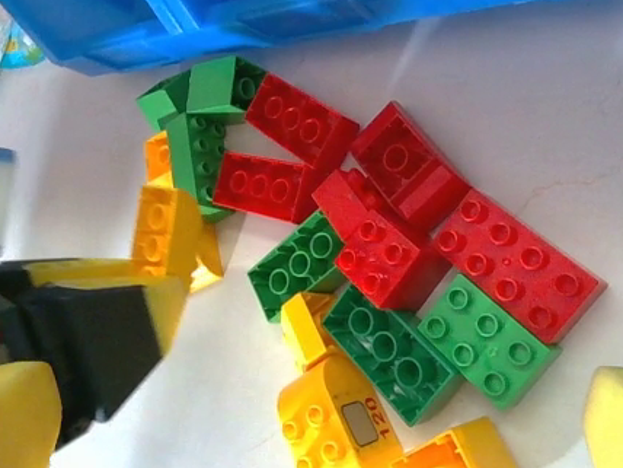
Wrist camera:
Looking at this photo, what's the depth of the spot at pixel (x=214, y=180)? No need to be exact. 347mm
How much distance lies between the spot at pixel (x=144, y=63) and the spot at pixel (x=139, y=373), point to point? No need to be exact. 231mm
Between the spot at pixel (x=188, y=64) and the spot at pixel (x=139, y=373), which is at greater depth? The spot at pixel (x=188, y=64)
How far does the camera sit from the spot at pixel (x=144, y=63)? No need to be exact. 390mm
